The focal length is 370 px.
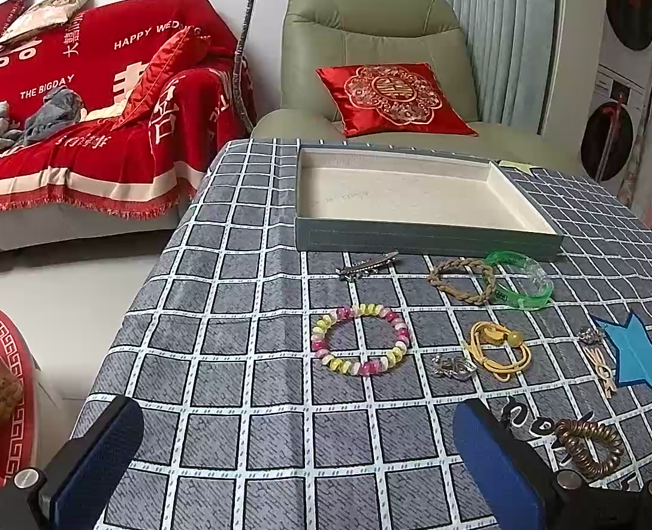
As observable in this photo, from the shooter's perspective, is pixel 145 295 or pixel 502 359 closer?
pixel 502 359

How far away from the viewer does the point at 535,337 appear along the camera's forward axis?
10.69 inches

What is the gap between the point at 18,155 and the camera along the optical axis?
0.903m

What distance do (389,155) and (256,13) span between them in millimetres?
1447

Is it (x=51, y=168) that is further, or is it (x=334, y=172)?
(x=51, y=168)

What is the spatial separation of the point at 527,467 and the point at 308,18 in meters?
1.492

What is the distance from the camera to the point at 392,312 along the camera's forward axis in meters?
0.282

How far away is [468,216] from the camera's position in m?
0.420

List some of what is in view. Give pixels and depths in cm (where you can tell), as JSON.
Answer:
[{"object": "pastel bead bracelet", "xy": [361, 339]}, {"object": "empty green-walled tray", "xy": [424, 241], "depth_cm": 34.3}, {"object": "red-covered sofa", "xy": [52, 167], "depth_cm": 88.2}]

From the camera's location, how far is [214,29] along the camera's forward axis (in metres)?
1.327

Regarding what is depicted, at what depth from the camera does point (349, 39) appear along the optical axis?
1.212 m

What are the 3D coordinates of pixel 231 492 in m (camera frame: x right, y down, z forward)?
(-0.050, 0.123, 0.168)

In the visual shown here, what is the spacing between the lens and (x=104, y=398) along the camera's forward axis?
19.7 cm

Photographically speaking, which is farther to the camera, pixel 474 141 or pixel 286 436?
pixel 474 141

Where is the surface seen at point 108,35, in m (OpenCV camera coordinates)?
(-0.910, -1.029, 1.175)

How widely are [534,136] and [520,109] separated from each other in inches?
9.64

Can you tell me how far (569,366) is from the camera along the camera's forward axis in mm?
247

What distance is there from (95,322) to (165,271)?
892 millimetres
